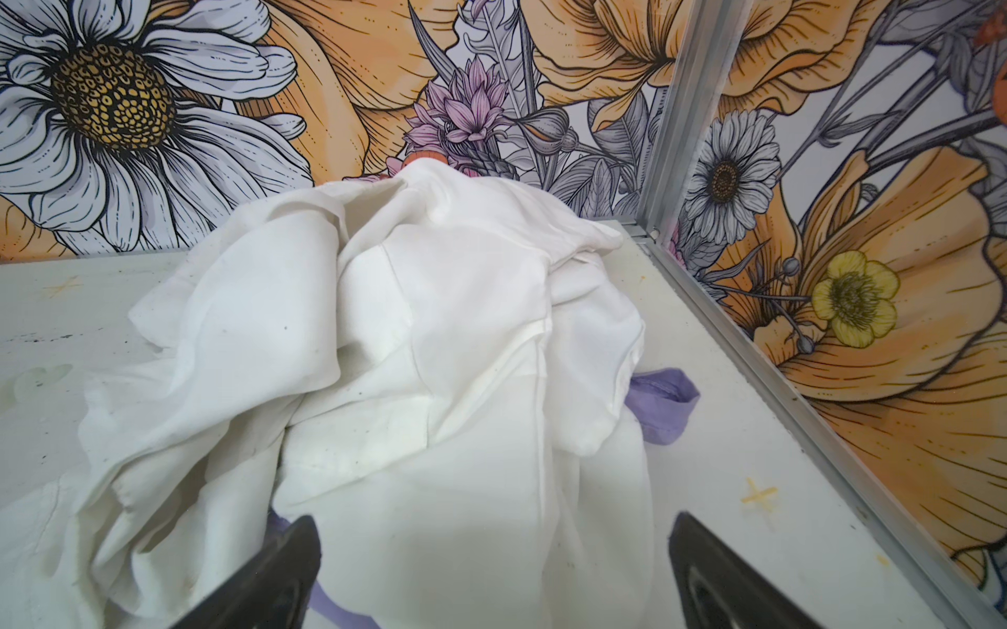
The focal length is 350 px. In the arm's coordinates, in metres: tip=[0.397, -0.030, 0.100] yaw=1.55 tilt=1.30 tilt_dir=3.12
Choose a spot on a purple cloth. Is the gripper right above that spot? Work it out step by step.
Purple cloth: pixel (662, 396)
Where the gripper would land: (491, 581)
Offset right in the picture: about 0.090 m
Offset up in the picture: about 0.078 m
Picture right, in the arm's axes = (cos(yaw), sin(yaw)) = (cos(1.55), sin(1.55)) = (0.021, 1.000)
Picture up, in the arm's axes = (-sin(yaw), cos(yaw)) = (-1.000, 0.021)
Move = offset right * picture right + offset up * picture up = 0.090 * (0.021, 1.000) + 0.078 * (-1.000, 0.021) = (-0.076, 0.092) m
Goal = tip + move = (0.397, -0.030) + (-0.076, 0.092) = (0.321, 0.062) m
Length of the move = sqrt((-0.076)^2 + 0.092^2) = 0.119 m
Lined up (within 0.02 m)? 0.119 >= 0.02, so no
